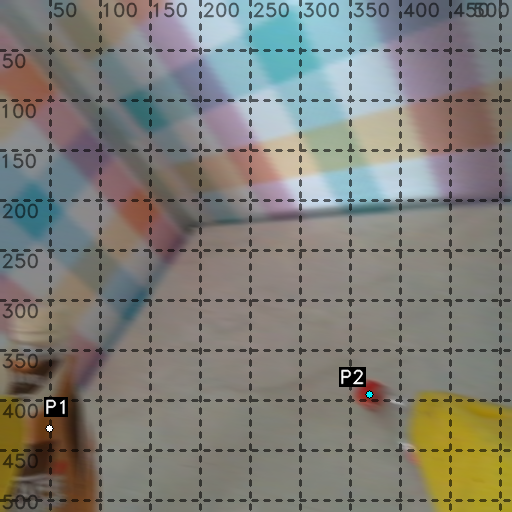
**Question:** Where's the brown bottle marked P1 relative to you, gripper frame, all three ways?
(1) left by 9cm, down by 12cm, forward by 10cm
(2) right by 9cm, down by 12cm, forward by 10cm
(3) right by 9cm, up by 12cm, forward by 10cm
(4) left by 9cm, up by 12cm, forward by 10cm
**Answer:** (1)

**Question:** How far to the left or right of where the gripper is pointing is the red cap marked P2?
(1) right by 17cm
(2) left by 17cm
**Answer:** (1)

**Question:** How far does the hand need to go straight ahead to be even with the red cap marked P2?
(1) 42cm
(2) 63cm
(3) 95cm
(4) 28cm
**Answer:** (4)

